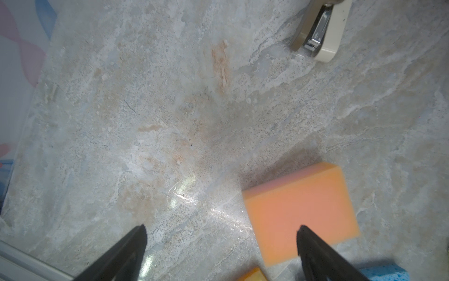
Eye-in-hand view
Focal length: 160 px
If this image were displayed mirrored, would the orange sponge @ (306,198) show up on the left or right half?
Left
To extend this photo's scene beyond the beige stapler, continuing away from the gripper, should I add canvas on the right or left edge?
Right
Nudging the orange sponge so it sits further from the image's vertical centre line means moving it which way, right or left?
Right
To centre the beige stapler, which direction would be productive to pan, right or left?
Right
